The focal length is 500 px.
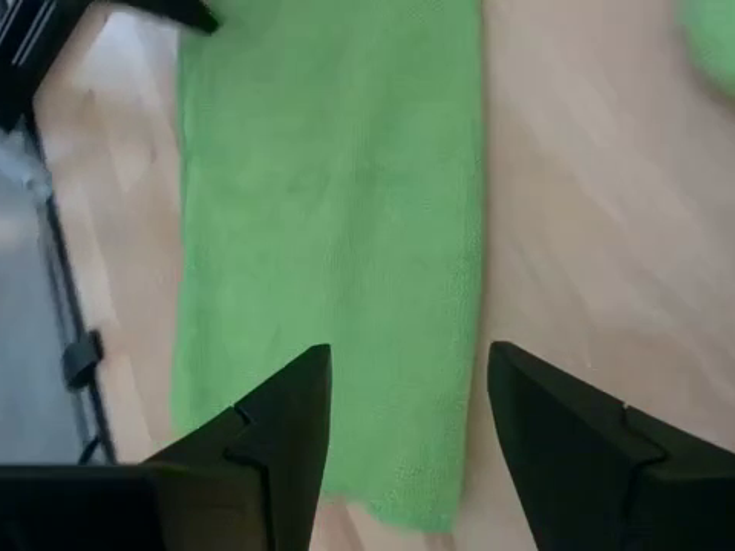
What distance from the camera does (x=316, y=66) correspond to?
0.264 meters

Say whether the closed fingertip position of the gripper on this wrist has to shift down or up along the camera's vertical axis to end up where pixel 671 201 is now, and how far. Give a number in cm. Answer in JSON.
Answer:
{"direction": "up", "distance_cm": 4.5}

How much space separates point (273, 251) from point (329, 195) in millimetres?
48

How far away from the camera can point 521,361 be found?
94 millimetres

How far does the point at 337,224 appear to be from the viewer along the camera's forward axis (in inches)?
9.80

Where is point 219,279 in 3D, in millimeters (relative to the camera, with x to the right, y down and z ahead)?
(-89, 2, 297)

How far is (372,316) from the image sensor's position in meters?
0.234

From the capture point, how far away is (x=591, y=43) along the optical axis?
7.38 inches

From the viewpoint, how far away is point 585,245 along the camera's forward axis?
0.185 metres

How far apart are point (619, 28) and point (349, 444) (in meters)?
0.207

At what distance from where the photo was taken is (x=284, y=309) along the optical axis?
0.872 ft

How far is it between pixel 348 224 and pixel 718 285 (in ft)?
0.500

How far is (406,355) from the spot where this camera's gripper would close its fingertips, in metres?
0.115

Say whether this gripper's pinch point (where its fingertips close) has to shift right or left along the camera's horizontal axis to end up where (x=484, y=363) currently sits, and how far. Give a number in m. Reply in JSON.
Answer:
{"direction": "right", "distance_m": 0.039}

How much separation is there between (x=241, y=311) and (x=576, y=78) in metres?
0.204

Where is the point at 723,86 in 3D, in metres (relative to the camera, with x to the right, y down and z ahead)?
(0.112, -0.060, 0.156)

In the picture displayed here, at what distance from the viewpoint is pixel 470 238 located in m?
0.209

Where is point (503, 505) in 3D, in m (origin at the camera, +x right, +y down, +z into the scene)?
(0.054, 0.091, 0.195)

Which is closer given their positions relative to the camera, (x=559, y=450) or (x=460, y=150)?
(x=559, y=450)

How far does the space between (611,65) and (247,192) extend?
0.193 m

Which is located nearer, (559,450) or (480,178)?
(559,450)

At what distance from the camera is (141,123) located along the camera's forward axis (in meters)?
0.356

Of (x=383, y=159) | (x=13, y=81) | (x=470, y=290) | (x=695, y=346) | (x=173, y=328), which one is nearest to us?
(x=695, y=346)

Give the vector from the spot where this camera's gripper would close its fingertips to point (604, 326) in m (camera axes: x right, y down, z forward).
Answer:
(0.076, -0.001, 0.070)

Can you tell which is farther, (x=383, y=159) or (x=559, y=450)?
(x=383, y=159)

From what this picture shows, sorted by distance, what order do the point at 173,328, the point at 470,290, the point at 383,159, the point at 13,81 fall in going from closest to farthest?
the point at 470,290
the point at 383,159
the point at 173,328
the point at 13,81

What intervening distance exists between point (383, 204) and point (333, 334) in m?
0.069
